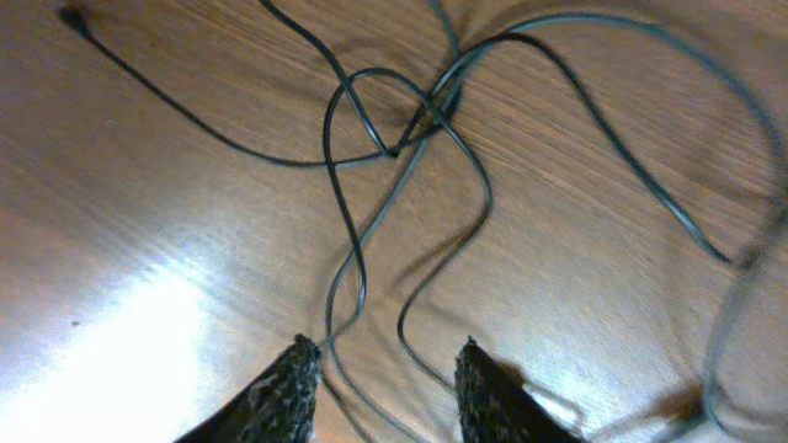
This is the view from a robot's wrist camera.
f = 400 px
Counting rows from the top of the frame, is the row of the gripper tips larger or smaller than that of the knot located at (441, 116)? larger
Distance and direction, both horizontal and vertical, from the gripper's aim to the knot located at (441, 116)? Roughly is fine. 3 cm to the right; 3 cm up
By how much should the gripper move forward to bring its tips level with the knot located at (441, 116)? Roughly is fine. 14 cm
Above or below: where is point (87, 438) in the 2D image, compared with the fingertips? below
